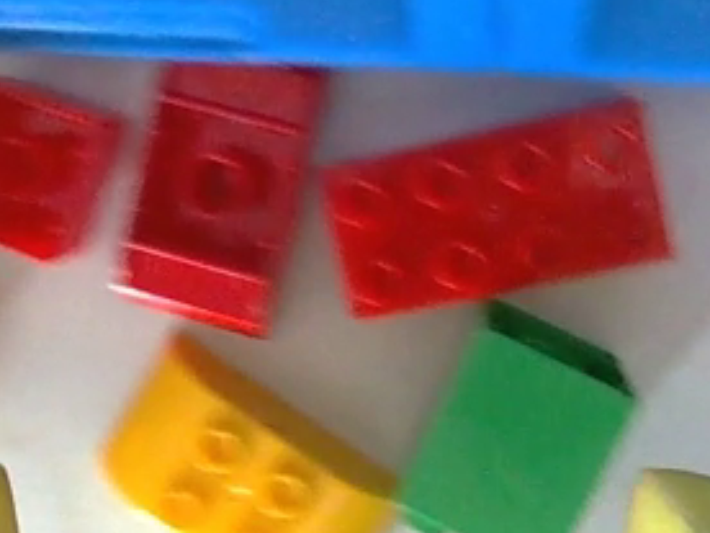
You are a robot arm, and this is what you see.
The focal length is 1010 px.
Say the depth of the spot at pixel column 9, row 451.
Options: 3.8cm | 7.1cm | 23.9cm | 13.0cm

23.9cm

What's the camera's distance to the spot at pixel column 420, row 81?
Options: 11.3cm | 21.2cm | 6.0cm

21.2cm

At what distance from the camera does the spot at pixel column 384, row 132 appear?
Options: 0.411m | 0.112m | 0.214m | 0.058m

0.214m

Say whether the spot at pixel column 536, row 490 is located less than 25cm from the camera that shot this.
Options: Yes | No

Yes

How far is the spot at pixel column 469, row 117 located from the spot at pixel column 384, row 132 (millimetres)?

18mm

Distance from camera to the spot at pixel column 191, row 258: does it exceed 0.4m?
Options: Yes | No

No

